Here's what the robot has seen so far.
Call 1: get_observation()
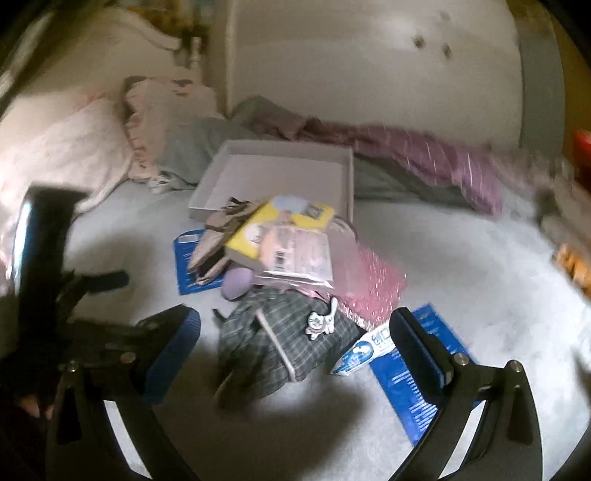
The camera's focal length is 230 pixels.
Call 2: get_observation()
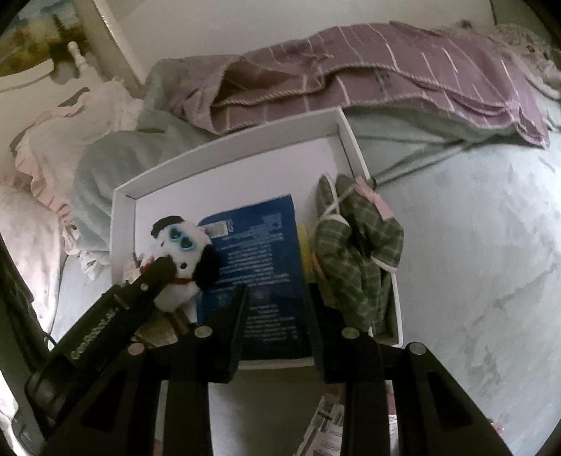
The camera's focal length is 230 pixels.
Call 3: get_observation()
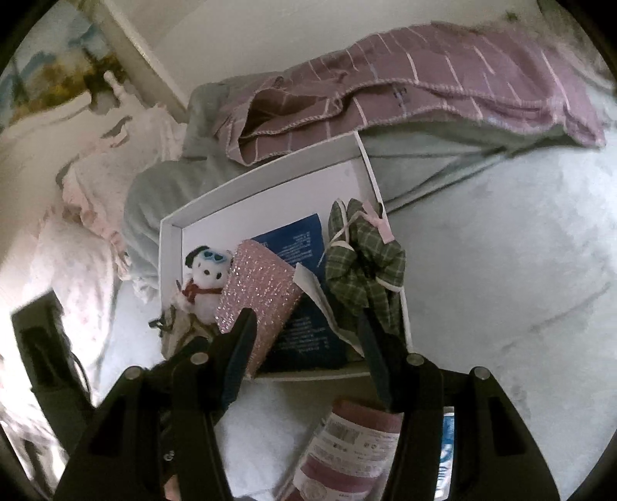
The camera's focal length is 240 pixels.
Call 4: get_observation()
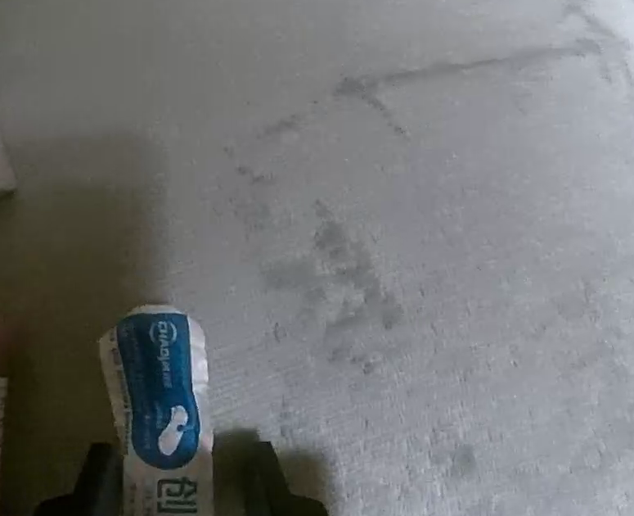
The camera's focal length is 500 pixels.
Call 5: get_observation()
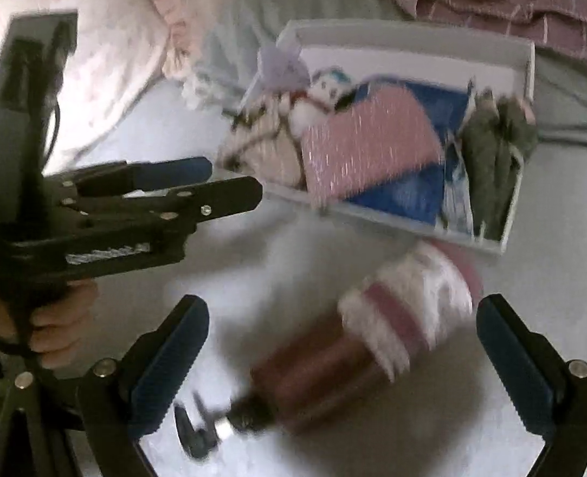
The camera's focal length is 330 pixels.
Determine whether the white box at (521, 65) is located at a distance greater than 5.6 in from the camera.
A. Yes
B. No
A. Yes
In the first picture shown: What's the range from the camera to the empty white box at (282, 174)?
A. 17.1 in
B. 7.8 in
A. 17.1 in
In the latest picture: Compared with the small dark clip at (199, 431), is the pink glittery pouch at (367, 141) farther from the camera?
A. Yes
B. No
A. Yes
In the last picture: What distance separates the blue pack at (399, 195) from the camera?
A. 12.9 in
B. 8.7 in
B. 8.7 in
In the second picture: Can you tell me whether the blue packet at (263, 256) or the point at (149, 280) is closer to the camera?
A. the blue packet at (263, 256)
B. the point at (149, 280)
B. the point at (149, 280)
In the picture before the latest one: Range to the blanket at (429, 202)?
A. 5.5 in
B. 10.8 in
A. 5.5 in
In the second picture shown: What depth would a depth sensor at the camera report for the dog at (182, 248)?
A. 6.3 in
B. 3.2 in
A. 6.3 in
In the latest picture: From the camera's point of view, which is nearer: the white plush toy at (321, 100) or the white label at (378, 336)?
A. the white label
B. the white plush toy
A. the white label
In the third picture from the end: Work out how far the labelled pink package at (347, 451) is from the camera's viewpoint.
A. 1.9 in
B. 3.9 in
B. 3.9 in
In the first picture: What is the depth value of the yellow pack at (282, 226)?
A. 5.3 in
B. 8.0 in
B. 8.0 in
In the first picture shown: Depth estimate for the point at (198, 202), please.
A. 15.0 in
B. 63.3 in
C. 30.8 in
A. 15.0 in
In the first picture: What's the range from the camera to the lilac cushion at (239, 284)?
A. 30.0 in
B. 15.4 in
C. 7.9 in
C. 7.9 in
